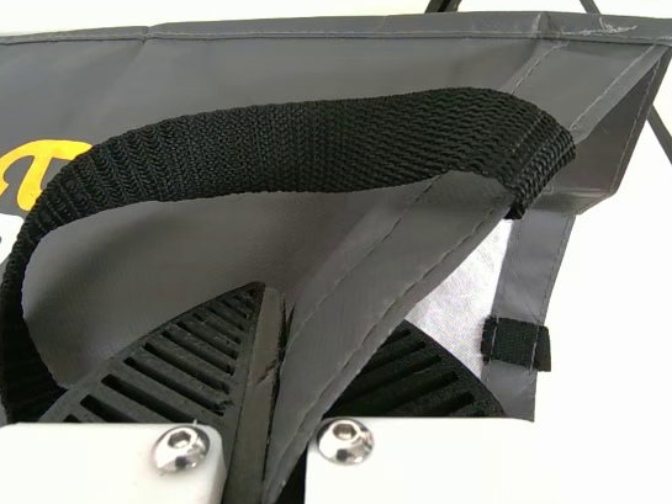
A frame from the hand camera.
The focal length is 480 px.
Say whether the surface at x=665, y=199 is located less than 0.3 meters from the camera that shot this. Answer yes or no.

No.

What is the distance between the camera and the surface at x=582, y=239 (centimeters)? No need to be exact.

Approx. 44 centimeters.

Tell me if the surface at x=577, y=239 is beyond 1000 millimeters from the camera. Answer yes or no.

No.

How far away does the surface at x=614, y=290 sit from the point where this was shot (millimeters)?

Approx. 434 millimeters.

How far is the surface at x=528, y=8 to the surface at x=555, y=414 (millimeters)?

Approx. 406 millimeters.

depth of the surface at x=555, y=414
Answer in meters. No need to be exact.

Approx. 0.39 meters.

